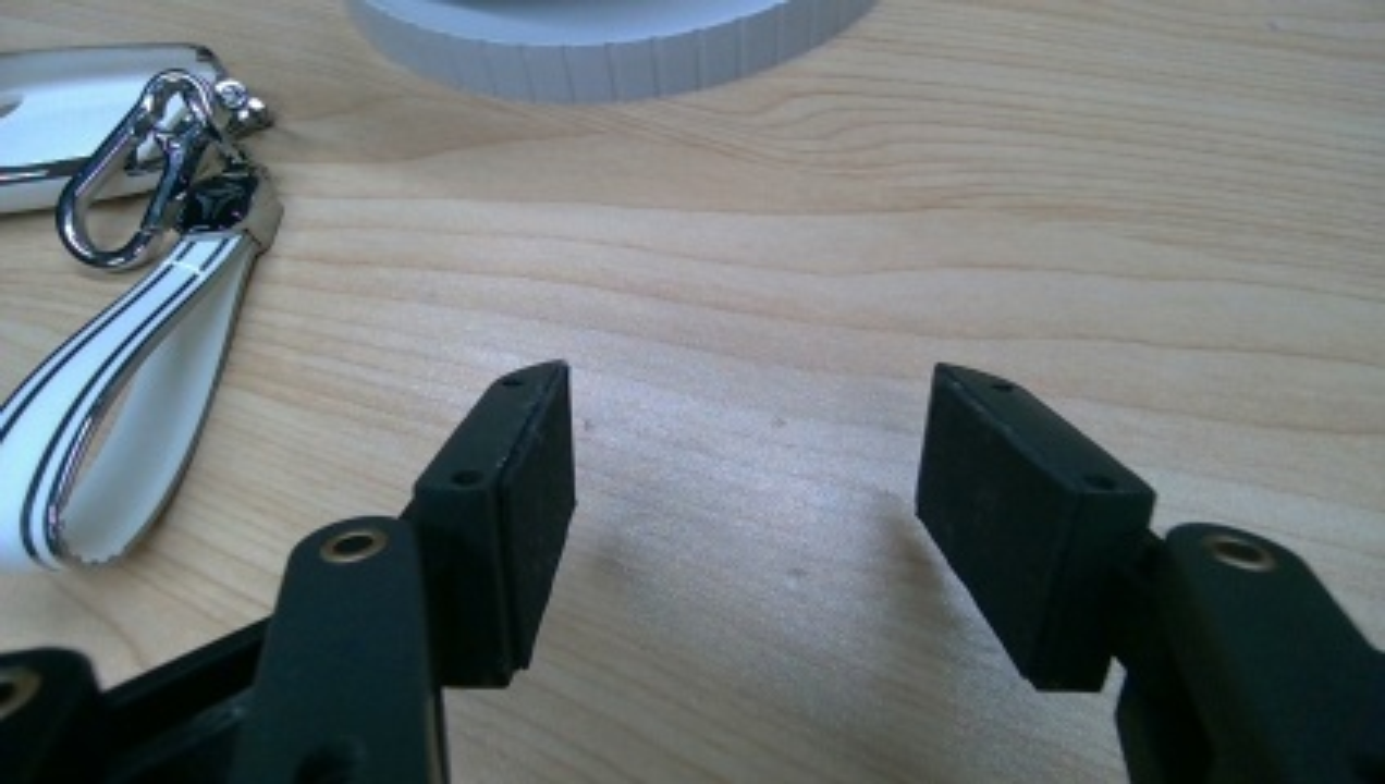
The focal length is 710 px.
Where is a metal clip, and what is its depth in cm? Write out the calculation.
Pixel: (191, 112)
Edges: (72, 252), (238, 86)
Size in the image = √((238 − 72)² + (252 − 86)²) = 235 px
Real size ≈ 4.9 cm
Depth = focal length × real size ÷ size in the image = 710 × 4.9 ÷ 235 = 14.8 cm
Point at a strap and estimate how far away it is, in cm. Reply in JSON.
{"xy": [80, 504], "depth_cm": 11.1}
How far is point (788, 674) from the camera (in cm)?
10.4
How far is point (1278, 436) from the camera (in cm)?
11.9
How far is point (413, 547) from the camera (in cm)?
6.4
